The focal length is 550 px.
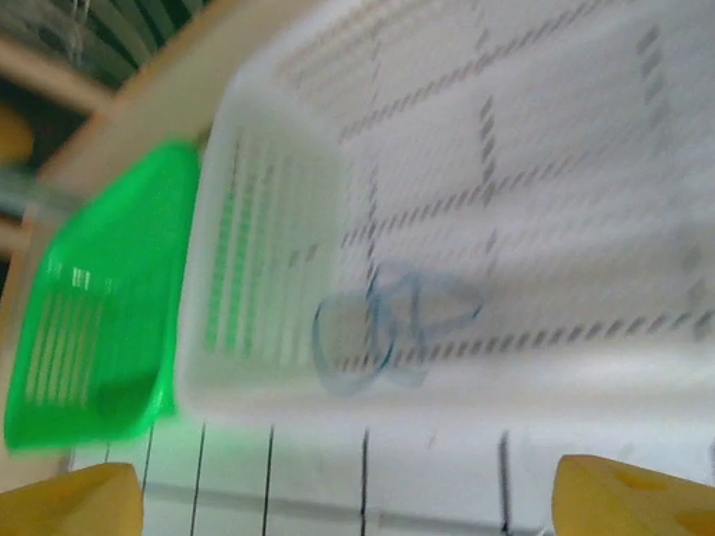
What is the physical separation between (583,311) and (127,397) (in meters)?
0.508

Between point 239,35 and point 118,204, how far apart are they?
0.218 meters

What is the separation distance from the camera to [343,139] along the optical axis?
1.460 ft

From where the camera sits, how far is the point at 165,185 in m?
0.529

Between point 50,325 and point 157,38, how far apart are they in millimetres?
371

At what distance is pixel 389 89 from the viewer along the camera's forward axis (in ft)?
1.323

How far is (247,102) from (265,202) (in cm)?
7.6

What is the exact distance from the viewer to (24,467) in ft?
2.294

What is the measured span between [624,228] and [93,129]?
23.40 inches

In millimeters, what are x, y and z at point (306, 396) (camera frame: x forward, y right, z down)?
(270, -26, 64)

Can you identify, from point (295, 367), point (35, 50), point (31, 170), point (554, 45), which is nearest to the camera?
point (554, 45)

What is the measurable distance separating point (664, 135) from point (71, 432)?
1.710 feet

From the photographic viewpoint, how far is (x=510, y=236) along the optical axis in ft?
1.079

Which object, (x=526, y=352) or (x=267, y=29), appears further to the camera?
(x=267, y=29)

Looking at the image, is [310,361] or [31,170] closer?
[310,361]

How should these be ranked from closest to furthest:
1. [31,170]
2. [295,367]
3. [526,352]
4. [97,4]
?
[526,352], [295,367], [97,4], [31,170]

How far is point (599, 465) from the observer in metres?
0.084

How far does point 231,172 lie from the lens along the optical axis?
1.312 feet

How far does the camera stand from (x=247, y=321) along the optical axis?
37.7 centimetres

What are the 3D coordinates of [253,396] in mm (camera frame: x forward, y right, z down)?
(303, -58, 72)

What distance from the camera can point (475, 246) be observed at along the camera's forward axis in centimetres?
34.4

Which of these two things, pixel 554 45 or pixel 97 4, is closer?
pixel 554 45

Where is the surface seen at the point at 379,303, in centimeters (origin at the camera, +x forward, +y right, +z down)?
(38.3, 1.5, 2.5)
